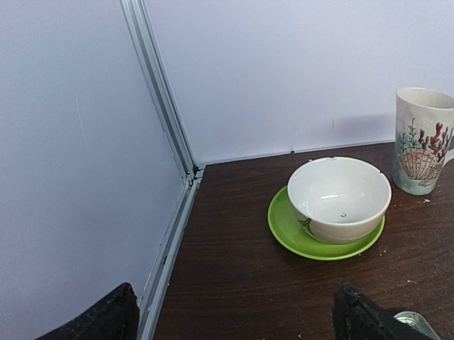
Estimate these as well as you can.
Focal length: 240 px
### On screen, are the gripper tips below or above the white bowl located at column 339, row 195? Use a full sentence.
In the image, the gripper tips are below the white bowl located at column 339, row 195.

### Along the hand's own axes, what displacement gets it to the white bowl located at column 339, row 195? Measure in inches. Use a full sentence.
The TCP reaches the white bowl located at column 339, row 195 after a tool-frame translation of 5.4 inches to the right, 2.1 inches down and 7.6 inches forward.

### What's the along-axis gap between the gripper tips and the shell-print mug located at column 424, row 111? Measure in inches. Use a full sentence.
In the gripper's forward direction, the gap from the tips to the shell-print mug located at column 424, row 111 measures 6.4 inches.

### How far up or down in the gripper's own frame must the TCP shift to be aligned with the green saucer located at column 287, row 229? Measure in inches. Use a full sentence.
The TCP, moving up or down in the gripper's own frame to center on the green saucer located at column 287, row 229, needs to go 3.6 inches down.

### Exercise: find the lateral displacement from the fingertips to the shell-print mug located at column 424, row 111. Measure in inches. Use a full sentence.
I need to move sideways to line up with the shell-print mug located at column 424, row 111, and the move is 8.8 inches to the right.

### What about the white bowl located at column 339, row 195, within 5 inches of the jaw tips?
no

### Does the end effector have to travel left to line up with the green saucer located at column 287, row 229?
no

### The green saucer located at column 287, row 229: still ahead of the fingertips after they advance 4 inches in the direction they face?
yes

